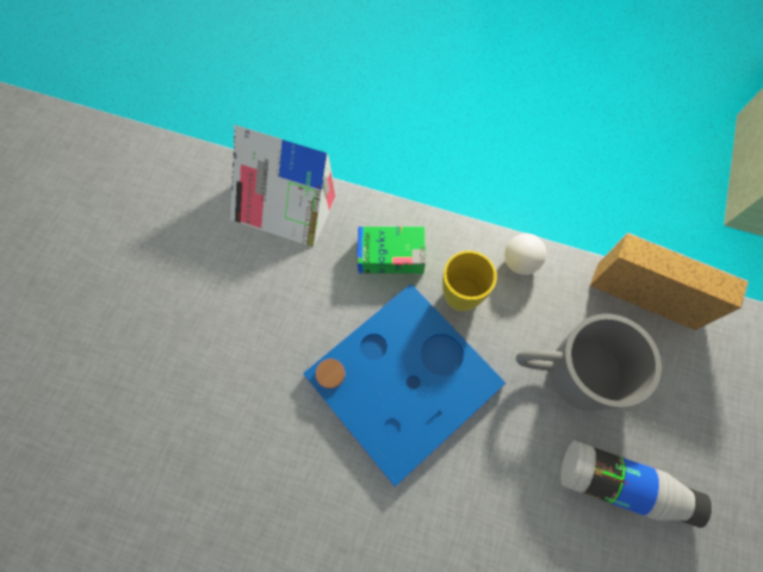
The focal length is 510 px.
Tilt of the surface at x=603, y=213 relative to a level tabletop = 0 deg
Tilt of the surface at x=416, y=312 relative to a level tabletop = 0 deg
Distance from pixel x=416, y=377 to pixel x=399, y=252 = 13 centimetres
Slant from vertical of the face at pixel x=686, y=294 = 0 deg
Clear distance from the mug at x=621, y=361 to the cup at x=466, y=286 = 6 centimetres
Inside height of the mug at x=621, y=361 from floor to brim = 6 centimetres
